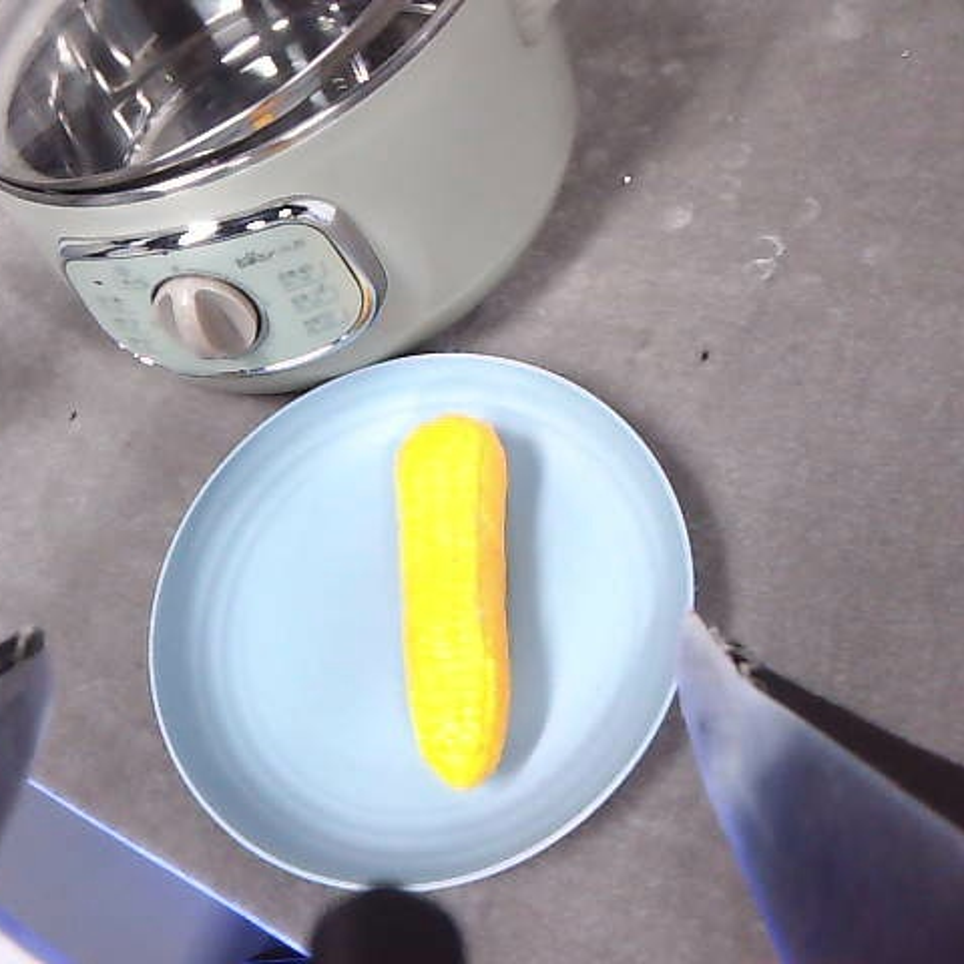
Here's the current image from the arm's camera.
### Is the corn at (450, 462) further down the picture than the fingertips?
No.

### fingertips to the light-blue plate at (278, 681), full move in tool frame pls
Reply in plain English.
Move 3.5 centimeters left, 12.5 centimeters down and 17.9 centimeters forward.

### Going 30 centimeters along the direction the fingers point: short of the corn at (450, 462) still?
no

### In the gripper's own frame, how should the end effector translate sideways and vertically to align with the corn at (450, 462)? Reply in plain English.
The alignment correction needed for the corn at (450, 462) in the tool frame is 2.9 centimeters right and 3.9 centimeters down.

